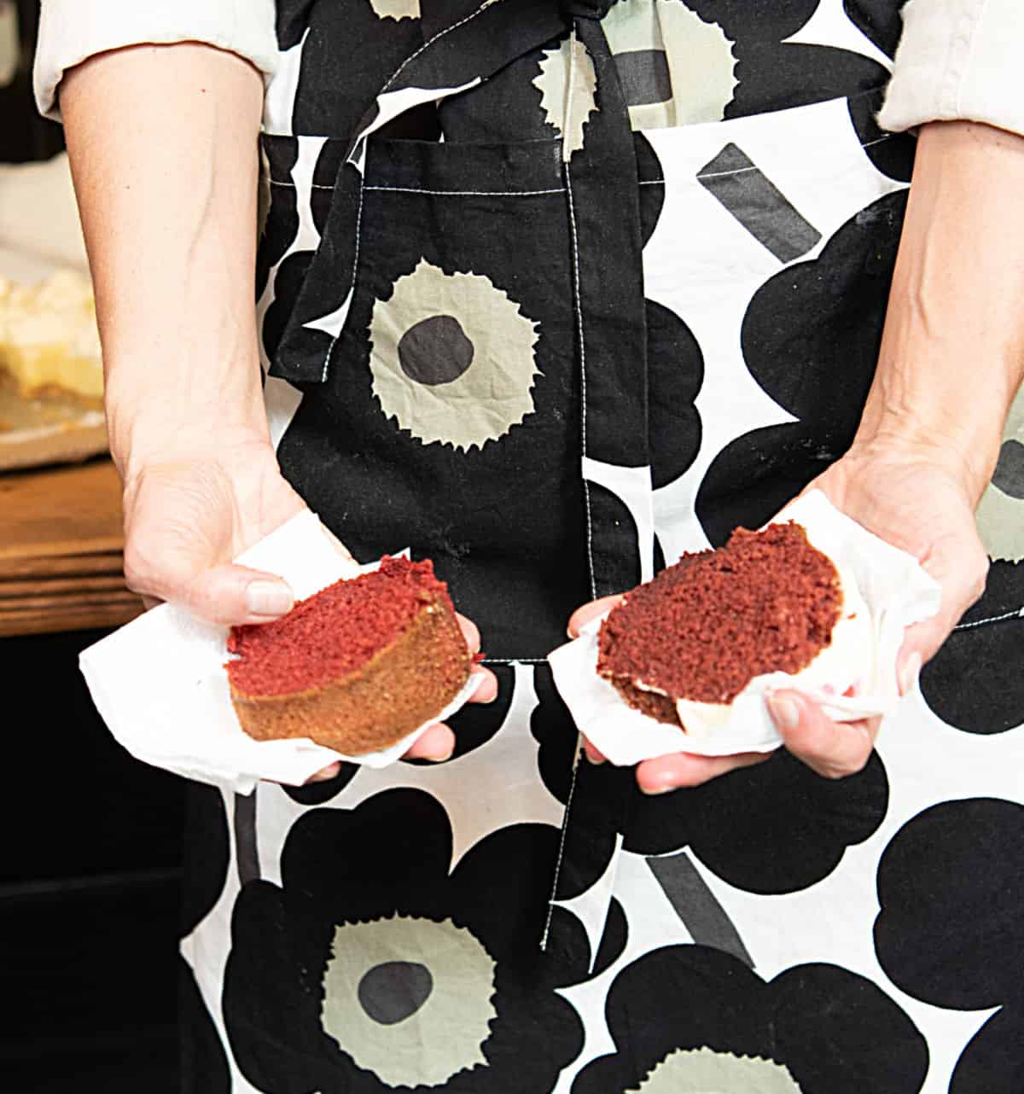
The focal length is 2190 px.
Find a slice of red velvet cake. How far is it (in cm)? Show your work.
Position in the image: (722, 621)
Endpoints: (604, 676), (834, 567)
Span in pixels = √((834 - 604)² + (676 - 567)²) = 255 px
Actual span ≈ 9.8 cm
Depth = focal length × actual span / span in pixels = 2190 × 9.8 / 255 = 84.2 cm
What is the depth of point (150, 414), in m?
0.897
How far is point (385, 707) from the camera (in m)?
0.854
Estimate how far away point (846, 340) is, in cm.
89.7
